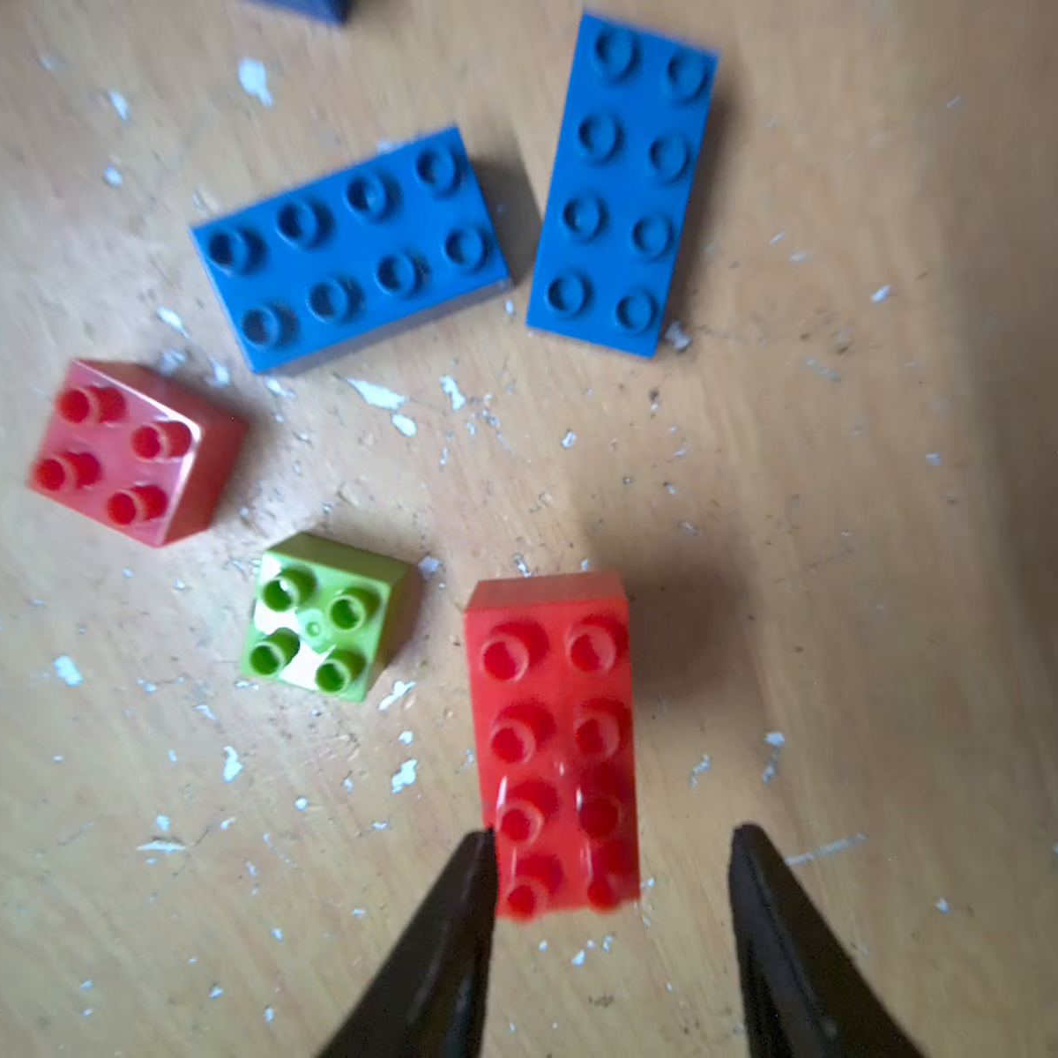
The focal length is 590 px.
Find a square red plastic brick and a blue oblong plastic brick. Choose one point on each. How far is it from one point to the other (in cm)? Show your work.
Square red plastic brick: at (137, 453), depth: about 13.4 cm
Blue oblong plastic brick: at (637, 104), depth: about 12.9 cm
Offset across the image: about 13.3 cm
Depth offset = 13.4 - 12.9 = 0.5 cm
Distance = sqrt(offset across the image^2 + depth offset^2) = sqrt(13.3^2 + 0.5^2) = 13.3 cm
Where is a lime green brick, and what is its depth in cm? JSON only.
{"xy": [331, 589], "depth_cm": 14.7}
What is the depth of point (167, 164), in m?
0.14
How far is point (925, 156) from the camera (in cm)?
15.5
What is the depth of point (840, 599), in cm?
17.7
